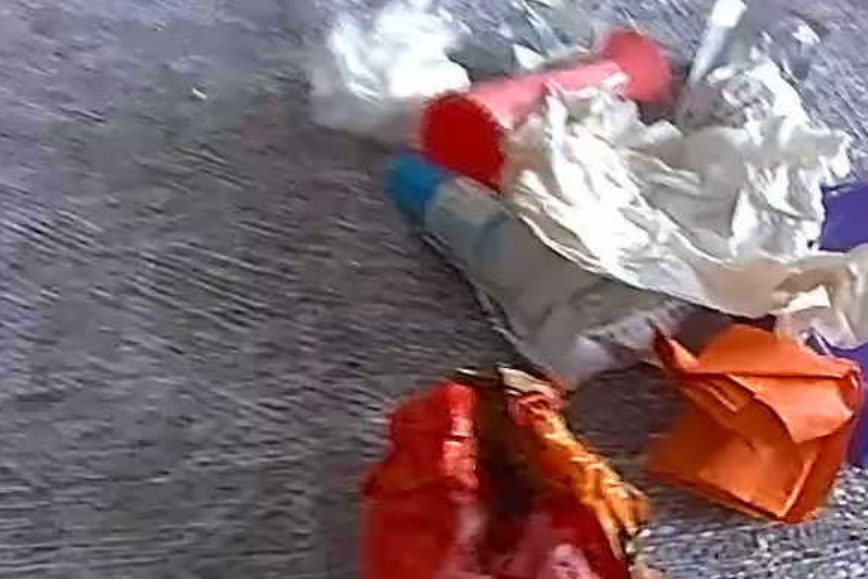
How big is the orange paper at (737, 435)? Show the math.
Real span ≈ 3.8 cm
Edge pixels: (717, 498), (772, 332)
Span in pixels = √((772 − 717)² + (498 − 332)²) = 175 px
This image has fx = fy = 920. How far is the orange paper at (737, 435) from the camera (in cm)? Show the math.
Distance from the camera = focal length × real span ÷ span in pixels = 920 × 3.8 ÷ 175 = 20.0 cm
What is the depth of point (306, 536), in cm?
19.4
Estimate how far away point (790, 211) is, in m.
0.211
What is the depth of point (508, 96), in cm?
25.0
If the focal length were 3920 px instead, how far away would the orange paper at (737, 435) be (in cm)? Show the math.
Distance from the camera = focal length × real span ÷ span in pixels = 3920 × 3.8 ÷ 175 = 85.1 cm
